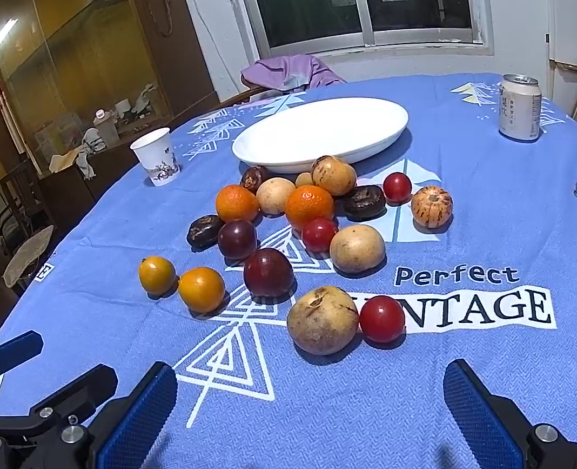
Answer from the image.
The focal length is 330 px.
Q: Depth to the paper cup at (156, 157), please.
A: It's roughly 20.1 inches from the lens.
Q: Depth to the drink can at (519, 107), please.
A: It's roughly 13.7 inches from the lens.
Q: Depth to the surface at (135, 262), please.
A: It's roughly 14.5 inches from the lens.
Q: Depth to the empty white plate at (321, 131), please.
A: It's roughly 20.4 inches from the lens.
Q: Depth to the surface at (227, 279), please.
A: It's roughly 11.9 inches from the lens.
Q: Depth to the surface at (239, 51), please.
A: It's roughly 58.2 inches from the lens.
